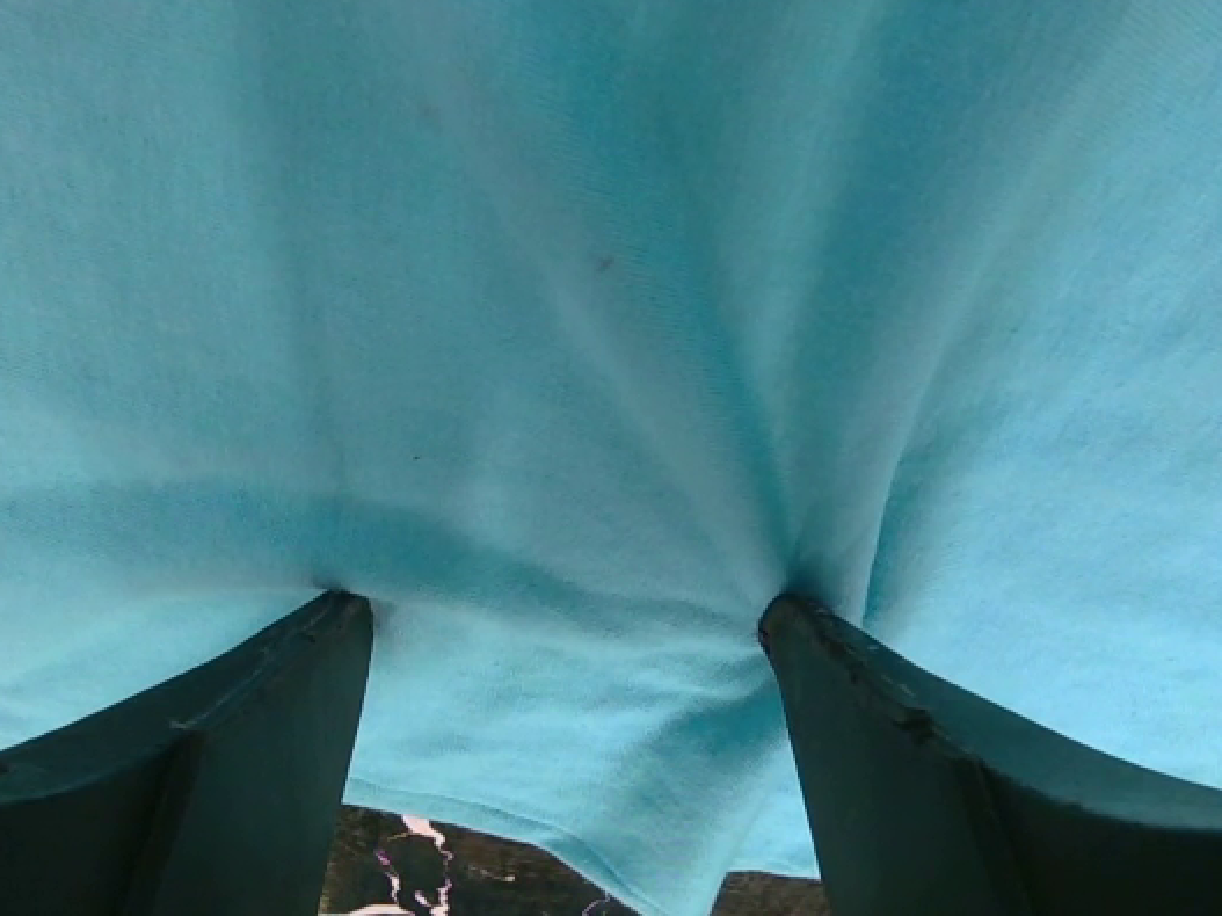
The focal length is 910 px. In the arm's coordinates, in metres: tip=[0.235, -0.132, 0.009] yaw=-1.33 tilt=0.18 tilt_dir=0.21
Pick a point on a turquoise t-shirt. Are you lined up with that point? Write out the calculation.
Turquoise t-shirt: at (583, 281)
Spot straight below the gripper: (574, 614)
Gap right in the image ~ 0.001 m
Gap up in the image ~ 0.058 m
Image right, in the arm's axes = (cos(yaw), sin(yaw)) = (cos(-1.33), sin(-1.33)) = (0.238, -0.971)
Image up, in the arm's axes = (-sin(yaw), cos(yaw)) = (0.971, 0.238)
Move = gap right * image right + gap up * image up = 0.001 * (0.238, -0.971) + 0.058 * (0.971, 0.238) = (0.057, 0.013) m
Target = tip + move = (0.235, -0.132) + (0.057, 0.013) = (0.292, -0.119) m
Distance to move = sqrt(0.057**2 + 0.013**2) = 0.058 m
Lined up (within 0.02 m)? 0.058 >= 0.02, so no
